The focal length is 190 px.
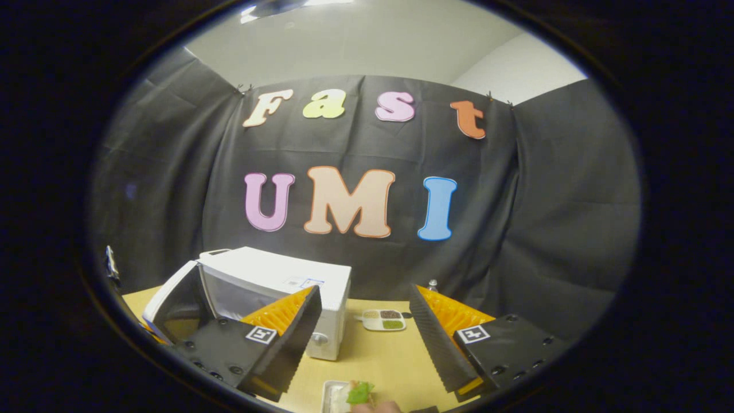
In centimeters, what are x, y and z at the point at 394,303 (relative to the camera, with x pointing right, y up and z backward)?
(12.5, -49.9, -76.8)

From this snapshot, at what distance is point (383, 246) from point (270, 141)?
83.7 centimetres

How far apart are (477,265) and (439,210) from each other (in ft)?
1.283

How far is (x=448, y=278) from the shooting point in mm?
783

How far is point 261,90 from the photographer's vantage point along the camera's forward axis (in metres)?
0.861

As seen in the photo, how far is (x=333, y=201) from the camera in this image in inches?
31.17

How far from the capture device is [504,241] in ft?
2.482

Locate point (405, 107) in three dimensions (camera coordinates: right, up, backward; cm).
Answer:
(20.0, 61.9, -82.2)

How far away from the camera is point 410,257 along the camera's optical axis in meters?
0.789

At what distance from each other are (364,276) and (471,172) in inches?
30.02

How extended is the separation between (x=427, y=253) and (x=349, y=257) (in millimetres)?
353

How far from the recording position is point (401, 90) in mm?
829

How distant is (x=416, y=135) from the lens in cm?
80.8

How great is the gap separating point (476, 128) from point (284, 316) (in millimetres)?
1112

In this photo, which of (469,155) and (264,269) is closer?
(264,269)

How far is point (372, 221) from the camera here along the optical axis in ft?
2.593

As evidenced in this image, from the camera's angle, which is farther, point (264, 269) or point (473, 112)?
point (473, 112)

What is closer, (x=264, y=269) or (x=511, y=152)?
(x=264, y=269)

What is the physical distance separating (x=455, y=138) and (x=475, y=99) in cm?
45.4

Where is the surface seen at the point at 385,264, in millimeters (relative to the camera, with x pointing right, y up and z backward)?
(76, -272, -788)

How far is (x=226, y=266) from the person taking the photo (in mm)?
376
